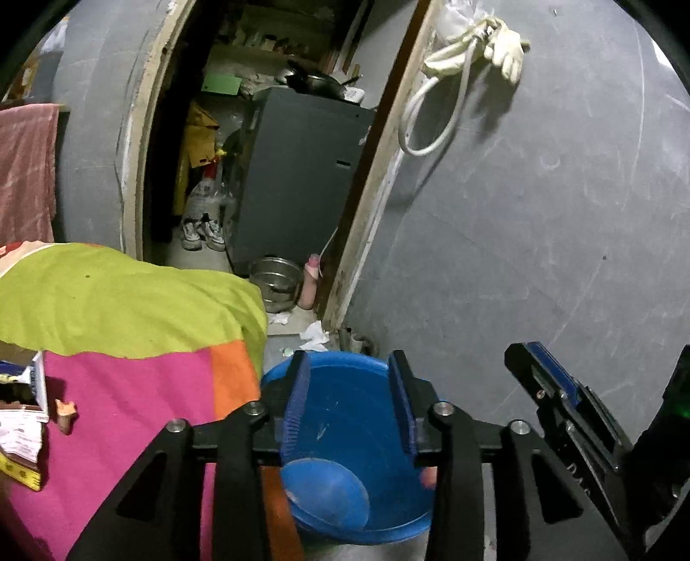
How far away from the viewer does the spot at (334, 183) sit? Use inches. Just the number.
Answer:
42.3
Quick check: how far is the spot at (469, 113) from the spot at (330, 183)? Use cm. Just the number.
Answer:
65.3
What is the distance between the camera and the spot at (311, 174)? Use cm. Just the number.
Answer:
101.1
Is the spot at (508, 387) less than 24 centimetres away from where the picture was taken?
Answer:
No
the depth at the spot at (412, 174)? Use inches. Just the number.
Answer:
29.8
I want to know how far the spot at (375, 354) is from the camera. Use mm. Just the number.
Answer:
951
